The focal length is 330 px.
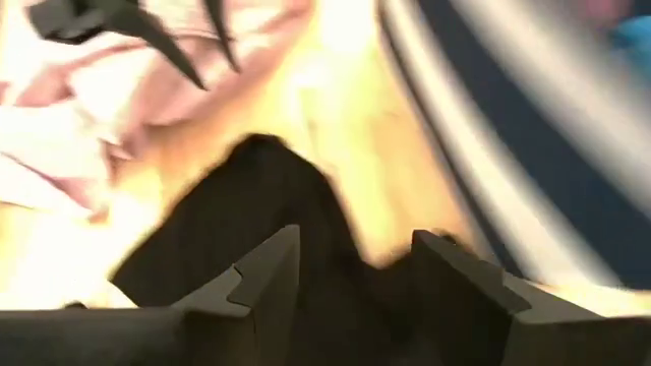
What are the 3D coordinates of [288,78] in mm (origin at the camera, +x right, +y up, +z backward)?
(-47, 131, -402)

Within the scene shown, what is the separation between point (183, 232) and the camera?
33.5 cm

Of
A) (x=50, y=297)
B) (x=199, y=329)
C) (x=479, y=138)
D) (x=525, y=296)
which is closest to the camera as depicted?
(x=199, y=329)

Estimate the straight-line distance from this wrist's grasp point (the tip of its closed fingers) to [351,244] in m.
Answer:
0.21

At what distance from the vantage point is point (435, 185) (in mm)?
356

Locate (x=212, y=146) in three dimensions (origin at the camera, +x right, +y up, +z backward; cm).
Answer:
(-13.0, 4.5, -37.3)

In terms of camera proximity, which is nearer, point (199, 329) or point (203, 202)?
point (199, 329)

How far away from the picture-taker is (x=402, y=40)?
1.096 ft

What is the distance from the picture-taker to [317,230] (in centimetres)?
31.4

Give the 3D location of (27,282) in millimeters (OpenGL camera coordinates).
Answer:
(-297, -95, -324)

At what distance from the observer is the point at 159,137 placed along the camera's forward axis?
14.83 inches

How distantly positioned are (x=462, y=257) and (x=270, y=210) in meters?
0.27

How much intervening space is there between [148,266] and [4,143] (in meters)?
0.18

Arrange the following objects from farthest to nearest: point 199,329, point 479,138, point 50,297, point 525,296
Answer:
point 50,297 → point 479,138 → point 525,296 → point 199,329

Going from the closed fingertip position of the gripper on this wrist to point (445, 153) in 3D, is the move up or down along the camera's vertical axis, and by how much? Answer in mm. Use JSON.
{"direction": "up", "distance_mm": 52}

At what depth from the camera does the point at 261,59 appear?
409mm

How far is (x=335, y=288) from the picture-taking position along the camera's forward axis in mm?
273

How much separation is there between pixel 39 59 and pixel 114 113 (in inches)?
3.77

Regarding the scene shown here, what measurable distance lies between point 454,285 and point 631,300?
1.171ft

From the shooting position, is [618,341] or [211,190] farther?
[211,190]

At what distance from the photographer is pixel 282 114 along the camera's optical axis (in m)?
0.39

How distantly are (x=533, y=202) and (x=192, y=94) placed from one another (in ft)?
1.12

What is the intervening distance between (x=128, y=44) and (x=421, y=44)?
286mm

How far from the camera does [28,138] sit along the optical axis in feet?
1.03

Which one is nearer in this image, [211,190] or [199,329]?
[199,329]

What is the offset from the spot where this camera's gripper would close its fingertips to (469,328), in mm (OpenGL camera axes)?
(21, -13, 37)

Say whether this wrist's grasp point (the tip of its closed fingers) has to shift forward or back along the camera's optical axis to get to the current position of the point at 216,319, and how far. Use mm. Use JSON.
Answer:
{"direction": "back", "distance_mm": 66}
